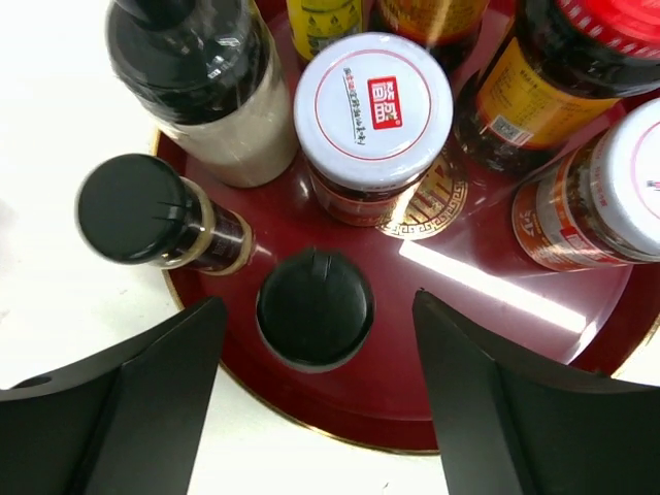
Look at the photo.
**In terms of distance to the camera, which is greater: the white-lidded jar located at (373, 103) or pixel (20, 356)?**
Pixel (20, 356)

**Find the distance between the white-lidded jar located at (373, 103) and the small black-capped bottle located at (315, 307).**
About 8.1 cm

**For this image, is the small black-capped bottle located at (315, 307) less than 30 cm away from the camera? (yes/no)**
Yes

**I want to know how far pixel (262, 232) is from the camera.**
About 24.8 cm

